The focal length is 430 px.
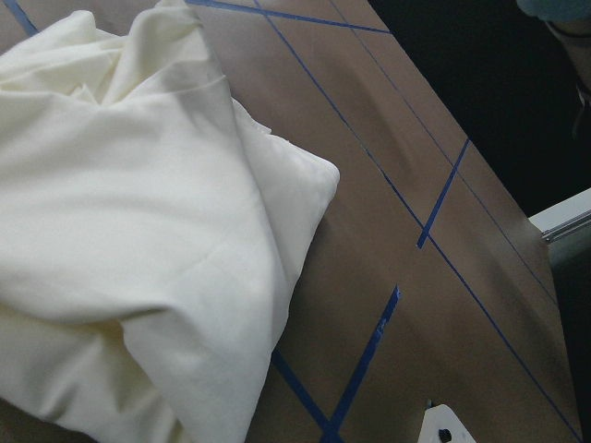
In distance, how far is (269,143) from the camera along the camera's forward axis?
38.3 cm

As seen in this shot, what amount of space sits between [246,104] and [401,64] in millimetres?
827

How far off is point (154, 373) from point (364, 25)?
1064mm

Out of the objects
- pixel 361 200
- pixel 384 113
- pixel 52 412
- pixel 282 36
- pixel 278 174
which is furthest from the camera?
pixel 384 113

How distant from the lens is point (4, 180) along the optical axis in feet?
0.652

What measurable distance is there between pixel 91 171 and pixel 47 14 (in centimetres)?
16.6

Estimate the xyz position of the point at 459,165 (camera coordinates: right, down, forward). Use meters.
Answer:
(0.386, -0.138, 1.015)

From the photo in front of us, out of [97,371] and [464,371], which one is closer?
[97,371]

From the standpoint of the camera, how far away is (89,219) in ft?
0.690

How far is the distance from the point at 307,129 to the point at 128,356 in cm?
37.9

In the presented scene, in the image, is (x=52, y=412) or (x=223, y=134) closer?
(x=52, y=412)

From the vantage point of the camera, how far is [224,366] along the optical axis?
19.6cm

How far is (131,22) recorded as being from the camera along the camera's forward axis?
37.7cm

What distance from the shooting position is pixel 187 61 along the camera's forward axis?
1.060 feet

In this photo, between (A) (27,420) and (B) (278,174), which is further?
(B) (278,174)

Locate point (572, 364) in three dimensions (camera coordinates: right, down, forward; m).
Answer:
(0.538, 0.273, 0.832)

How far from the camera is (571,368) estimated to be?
82.1cm

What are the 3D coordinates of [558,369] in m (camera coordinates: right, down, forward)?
(0.458, 0.255, 0.747)

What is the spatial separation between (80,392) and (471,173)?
104.5 centimetres

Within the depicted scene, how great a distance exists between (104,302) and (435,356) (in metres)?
0.372

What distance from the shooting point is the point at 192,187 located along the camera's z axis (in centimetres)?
25.5

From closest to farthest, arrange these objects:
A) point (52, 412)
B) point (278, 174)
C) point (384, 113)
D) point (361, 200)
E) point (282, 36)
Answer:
point (52, 412) < point (278, 174) < point (361, 200) < point (282, 36) < point (384, 113)

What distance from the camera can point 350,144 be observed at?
0.595 meters
